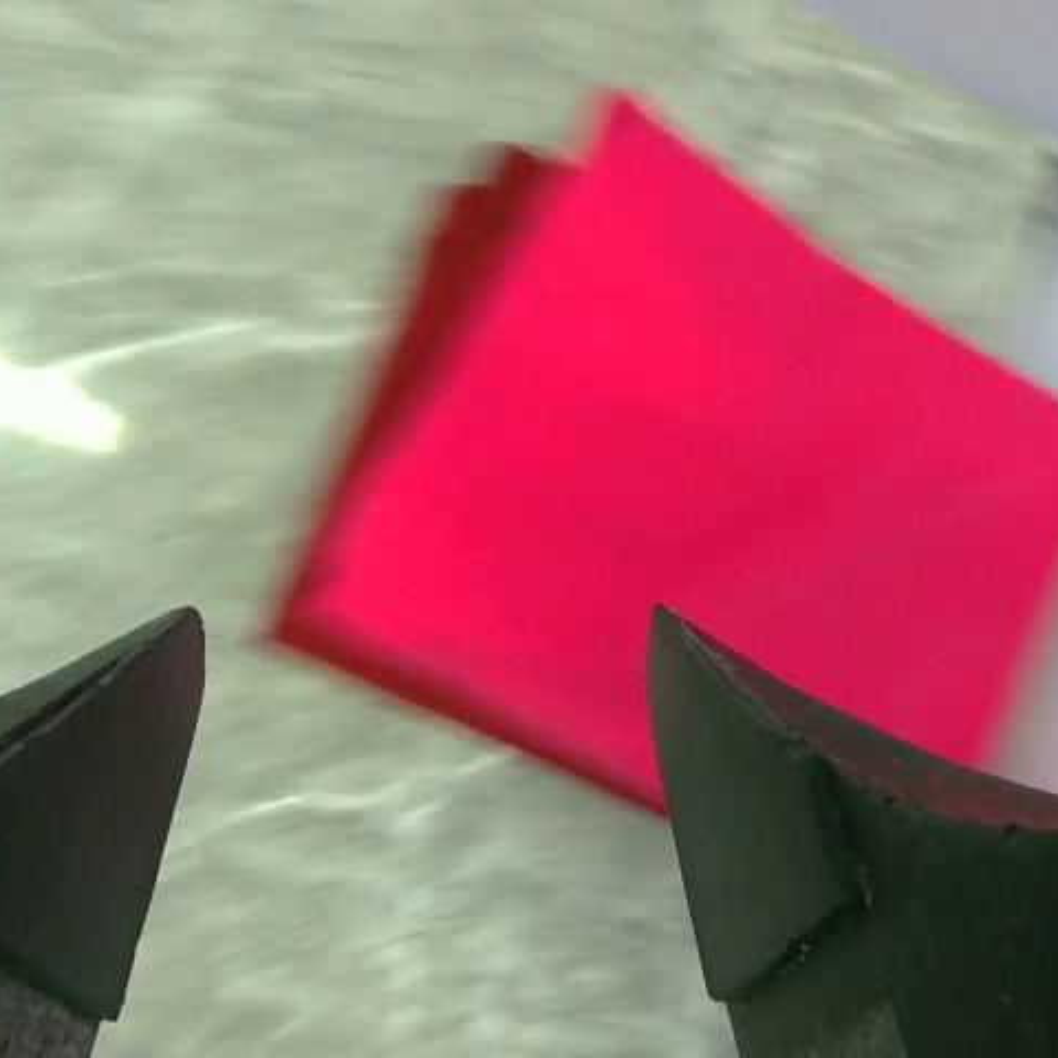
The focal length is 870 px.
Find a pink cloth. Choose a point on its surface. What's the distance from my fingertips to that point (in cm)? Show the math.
Where the fingertips would meet: at (420, 632), depth ≈ 14.9 cm
Pink cloth: at (677, 413), depth ≈ 31.5 cm
Ahead = object depth - fingertip depth = 31.5 - 14.9 = 16.6 cm
Right of the fingertips ≈ 8.7 cm
Down from the fingertips ≈ -5.9 cm
Distance = √(ahead² + right² + down²) = √(16.6² + 8.7² + (-5.9)²) = 19.6 cm
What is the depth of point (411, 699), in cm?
33.5
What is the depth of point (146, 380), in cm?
32.5
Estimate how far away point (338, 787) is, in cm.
33.5
